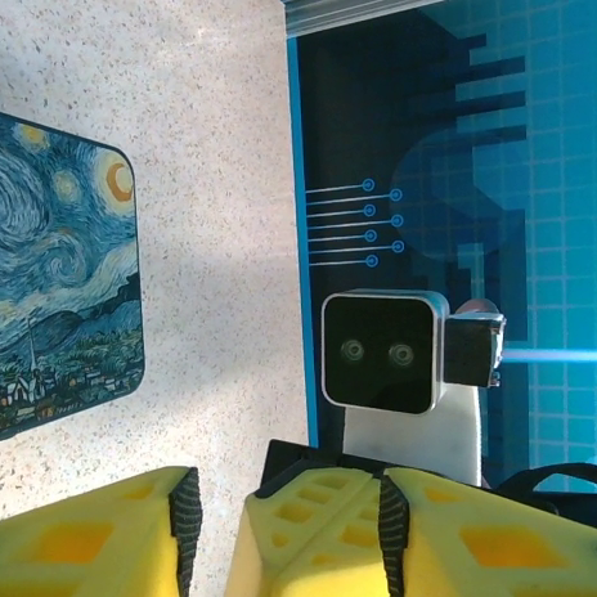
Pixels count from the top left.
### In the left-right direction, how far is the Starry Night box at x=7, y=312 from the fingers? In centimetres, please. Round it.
11cm left.

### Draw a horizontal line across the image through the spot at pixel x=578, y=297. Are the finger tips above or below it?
Below.

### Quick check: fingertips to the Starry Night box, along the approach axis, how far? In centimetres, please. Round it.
11cm.

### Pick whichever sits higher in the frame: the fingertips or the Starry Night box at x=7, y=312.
The Starry Night box at x=7, y=312.

